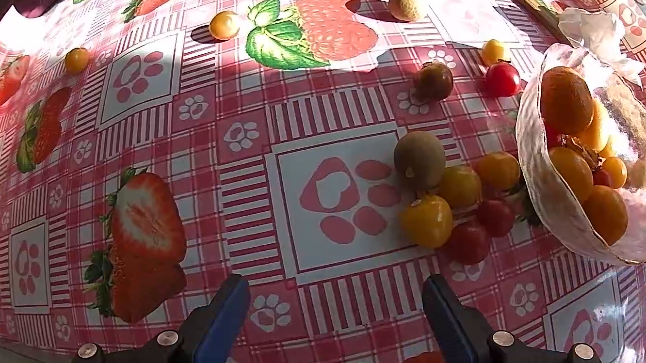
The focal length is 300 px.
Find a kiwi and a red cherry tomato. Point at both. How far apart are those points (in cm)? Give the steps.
Kiwi: pixel (420, 156), depth ~ 13.0 cm
Red cherry tomato: pixel (503, 82), depth ~ 15.3 cm
Offset in the image plane ~ 8.4 cm
Depth offset = 15.3 - 13.0 = 2.3 cm
Distance = sqrt(offset in the image plane**2 + depth offset**2) = sqrt(8.4**2 + 2.3**2) = 8.7 cm
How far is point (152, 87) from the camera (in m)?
0.168
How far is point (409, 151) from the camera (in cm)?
13.2
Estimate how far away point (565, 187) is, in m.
0.099
